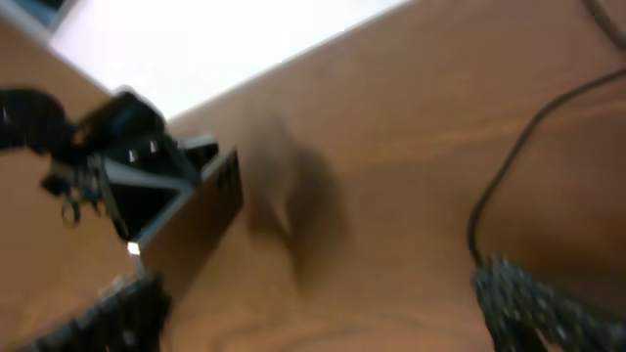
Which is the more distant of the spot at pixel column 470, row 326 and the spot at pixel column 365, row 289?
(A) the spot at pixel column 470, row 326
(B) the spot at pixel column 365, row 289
(B) the spot at pixel column 365, row 289
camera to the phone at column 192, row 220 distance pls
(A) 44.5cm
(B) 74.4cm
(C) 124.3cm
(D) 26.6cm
(D) 26.6cm
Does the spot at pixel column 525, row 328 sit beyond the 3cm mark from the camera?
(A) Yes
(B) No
(A) Yes
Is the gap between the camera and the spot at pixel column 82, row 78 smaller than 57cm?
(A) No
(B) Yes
(A) No
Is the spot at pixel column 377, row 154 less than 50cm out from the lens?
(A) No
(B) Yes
(B) Yes
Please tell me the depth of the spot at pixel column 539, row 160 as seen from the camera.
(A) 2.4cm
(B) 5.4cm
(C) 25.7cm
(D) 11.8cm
(C) 25.7cm
